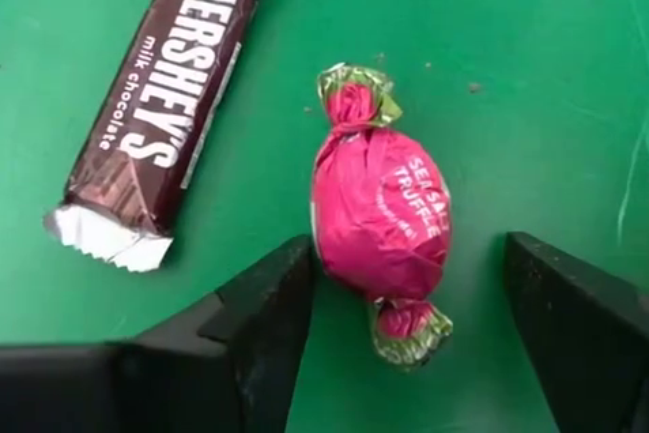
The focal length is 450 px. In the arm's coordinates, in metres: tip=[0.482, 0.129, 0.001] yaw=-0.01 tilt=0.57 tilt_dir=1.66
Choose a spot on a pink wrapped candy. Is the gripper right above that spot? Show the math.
Pink wrapped candy: at (380, 230)
Spot straight below the gripper: (407, 262)
Error right in the picture ≈ -0.006 m
Error up in the picture ≈ 0.005 m
Picture right, in the arm's axes = (cos(yaw), sin(yaw)) = (cos(-0.01), sin(-0.01)) = (1.000, -0.010)
Picture up, in the arm's axes = (-sin(yaw), cos(yaw)) = (0.010, 1.000)
Move = error right × picture right + error up × picture up = -0.006 × (1.000, -0.010) + 0.005 × (0.010, 1.000) = (-0.006, 0.005) m
Goal = tip + move = (0.482, 0.129) + (-0.006, 0.005) = (0.476, 0.134) m
Distance to move = √((-0.006)² + 0.005²) = 0.008 m
Lined up (within 0.02 m)? 0.008 < 0.02, so yes
